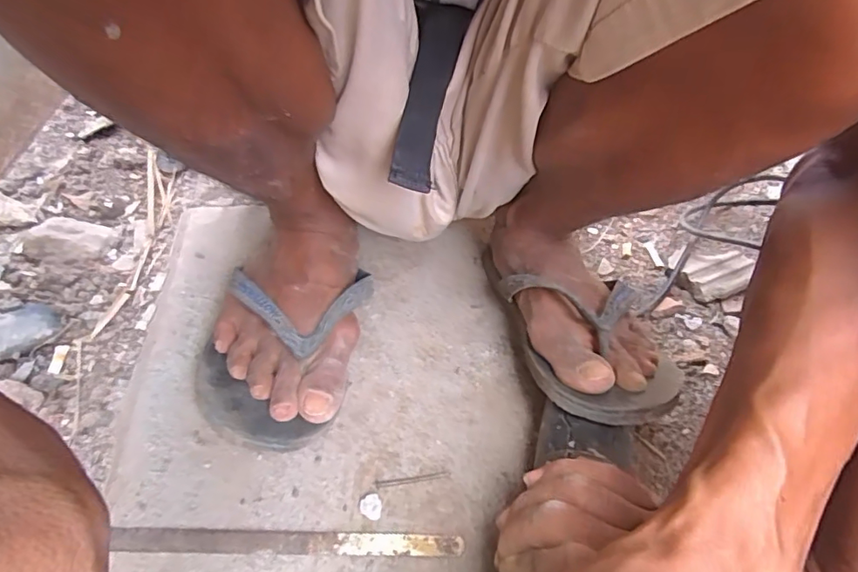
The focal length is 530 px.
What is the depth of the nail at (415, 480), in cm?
34.9
